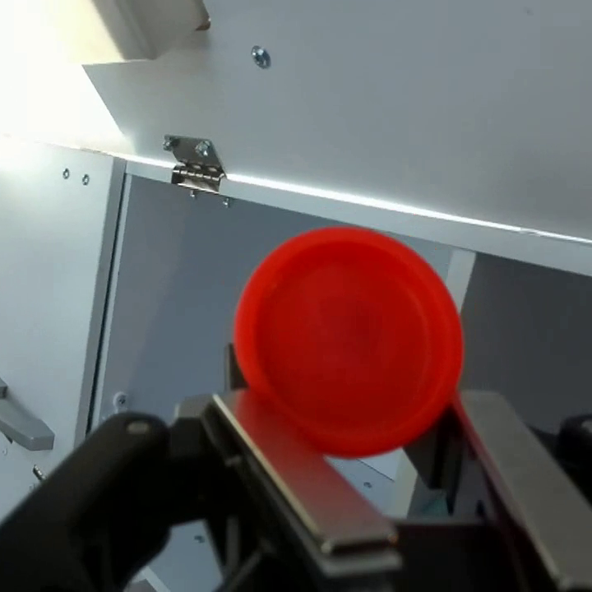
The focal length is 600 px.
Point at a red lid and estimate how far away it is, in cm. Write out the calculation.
Pixel: (349, 342)
Edge pixels: (260, 263), (440, 415)
Size in the image = sqrt((440 - 260)**2 + (415 - 263)**2) = 236 px
True size ~ 4.7 cm
Depth = focal length * true size / size in the image = 600 * 4.7 / 236 = 11.9 cm
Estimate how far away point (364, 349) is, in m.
0.13
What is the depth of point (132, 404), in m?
0.45
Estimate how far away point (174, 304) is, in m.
0.45
